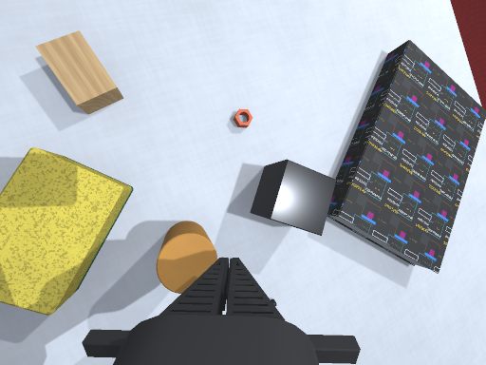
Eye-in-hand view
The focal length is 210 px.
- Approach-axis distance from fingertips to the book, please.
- 0.14 m
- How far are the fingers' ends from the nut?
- 0.15 m
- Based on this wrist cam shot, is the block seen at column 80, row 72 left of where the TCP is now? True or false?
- True
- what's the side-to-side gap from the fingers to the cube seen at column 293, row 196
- 0.05 m right
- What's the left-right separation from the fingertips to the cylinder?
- 0.03 m left
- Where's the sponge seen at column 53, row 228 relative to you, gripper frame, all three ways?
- 0.12 m left; 0.02 m up; 0.01 m forward
